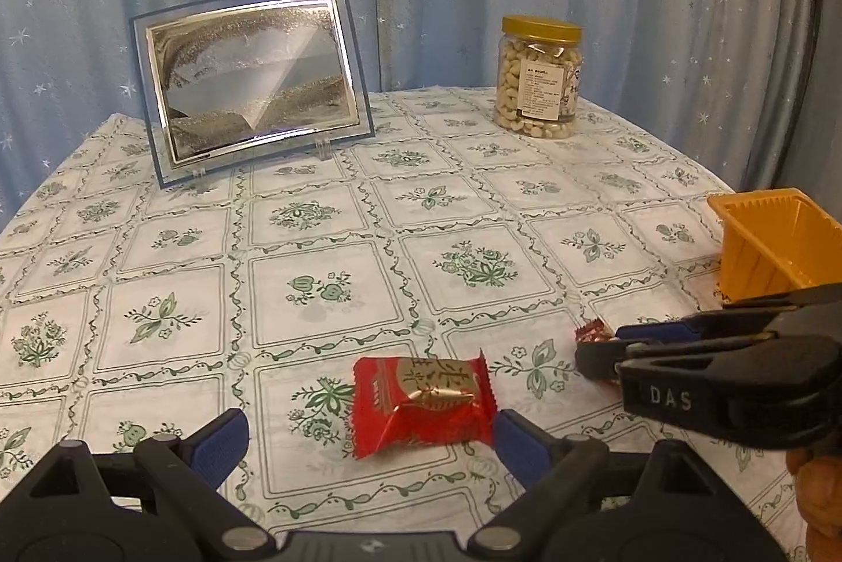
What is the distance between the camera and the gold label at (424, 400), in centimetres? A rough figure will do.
About 17 cm.

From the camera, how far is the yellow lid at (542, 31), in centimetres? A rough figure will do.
I'd say 37 cm.

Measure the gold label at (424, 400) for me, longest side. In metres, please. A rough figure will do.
close to 0.03 m

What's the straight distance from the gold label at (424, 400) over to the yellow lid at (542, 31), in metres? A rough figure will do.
Around 0.43 m, point to point.

